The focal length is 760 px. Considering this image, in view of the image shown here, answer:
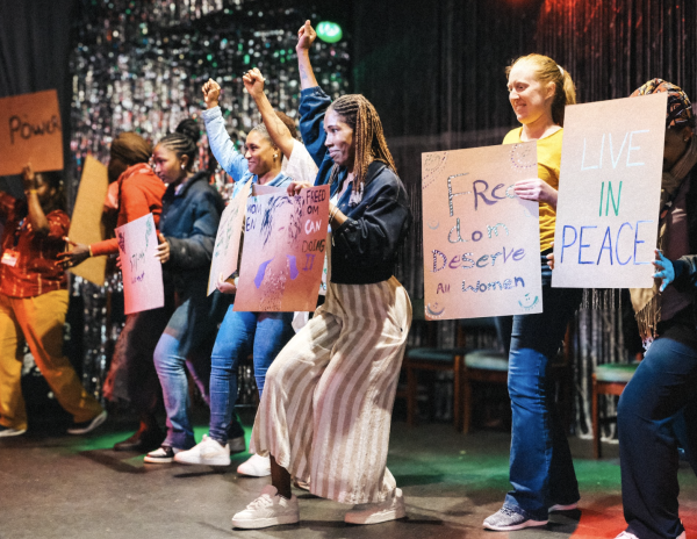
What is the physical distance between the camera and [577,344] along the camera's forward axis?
14.3 ft

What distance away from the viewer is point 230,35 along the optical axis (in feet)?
17.4

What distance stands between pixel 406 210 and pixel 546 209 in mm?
448

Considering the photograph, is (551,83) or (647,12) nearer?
(551,83)

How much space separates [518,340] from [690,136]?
31.0 inches

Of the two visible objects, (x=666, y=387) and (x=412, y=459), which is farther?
(x=412, y=459)

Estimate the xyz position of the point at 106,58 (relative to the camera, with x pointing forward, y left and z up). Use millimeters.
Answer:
(5238, 1674, 1457)

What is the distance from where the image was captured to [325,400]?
237 cm

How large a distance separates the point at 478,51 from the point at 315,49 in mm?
1261

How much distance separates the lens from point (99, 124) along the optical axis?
5215 mm

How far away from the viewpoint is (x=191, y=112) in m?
5.23

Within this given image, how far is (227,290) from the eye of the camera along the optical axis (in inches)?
126

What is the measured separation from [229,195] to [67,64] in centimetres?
146

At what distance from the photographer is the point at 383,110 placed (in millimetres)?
5027

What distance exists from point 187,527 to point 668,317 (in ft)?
5.27

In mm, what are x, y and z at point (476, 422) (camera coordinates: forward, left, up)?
(4750, -804, -957)

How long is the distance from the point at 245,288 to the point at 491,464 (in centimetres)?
165

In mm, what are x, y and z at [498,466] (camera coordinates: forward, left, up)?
(3520, -698, -914)

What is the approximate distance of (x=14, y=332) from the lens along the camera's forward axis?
4332 millimetres

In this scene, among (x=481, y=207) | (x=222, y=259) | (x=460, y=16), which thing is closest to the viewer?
(x=481, y=207)

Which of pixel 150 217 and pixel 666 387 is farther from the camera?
pixel 150 217

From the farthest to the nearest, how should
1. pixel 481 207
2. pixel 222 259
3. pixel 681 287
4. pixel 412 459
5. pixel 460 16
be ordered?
pixel 460 16, pixel 412 459, pixel 222 259, pixel 481 207, pixel 681 287

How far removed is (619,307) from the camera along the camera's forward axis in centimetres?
264
